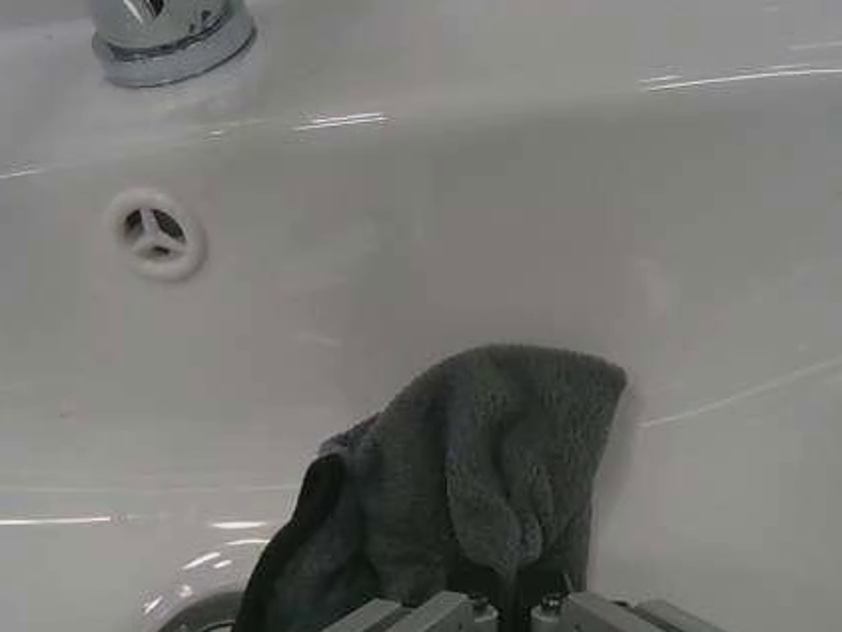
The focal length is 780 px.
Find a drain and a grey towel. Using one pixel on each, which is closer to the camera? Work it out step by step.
Drain: pixel (152, 230), depth ≈ 21.5 cm
Grey towel: pixel (471, 469), depth ≈ 18.4 cm
Compare the depths: 18.4 < 21.5
Answer: grey towel
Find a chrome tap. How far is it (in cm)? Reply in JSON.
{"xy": [166, 10], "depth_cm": 21.4}
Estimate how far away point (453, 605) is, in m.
0.149
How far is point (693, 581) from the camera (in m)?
0.223
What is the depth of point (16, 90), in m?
0.237
